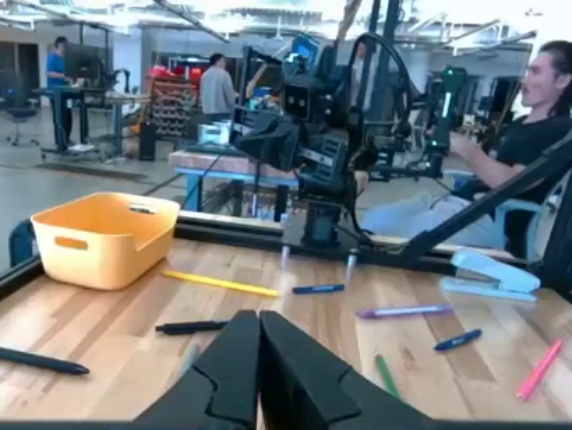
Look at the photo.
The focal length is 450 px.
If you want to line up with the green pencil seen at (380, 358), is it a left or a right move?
Right.
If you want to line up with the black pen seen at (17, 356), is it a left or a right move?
Left.
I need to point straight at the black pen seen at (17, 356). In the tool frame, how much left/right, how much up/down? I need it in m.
Left 0.202 m / down 0.175 m.
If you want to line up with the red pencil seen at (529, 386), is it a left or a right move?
Right.
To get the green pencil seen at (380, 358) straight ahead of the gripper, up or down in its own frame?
Down.
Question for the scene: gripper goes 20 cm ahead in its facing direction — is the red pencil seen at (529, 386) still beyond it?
Yep.
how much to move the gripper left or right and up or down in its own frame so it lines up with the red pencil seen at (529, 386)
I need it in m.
Right 0.287 m / down 0.213 m.
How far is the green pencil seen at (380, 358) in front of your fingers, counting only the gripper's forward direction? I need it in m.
0.310 m.
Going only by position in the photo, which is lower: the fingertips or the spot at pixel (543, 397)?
The spot at pixel (543, 397).
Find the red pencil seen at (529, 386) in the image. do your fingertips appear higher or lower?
Higher.
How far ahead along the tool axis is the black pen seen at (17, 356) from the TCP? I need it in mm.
263 mm.
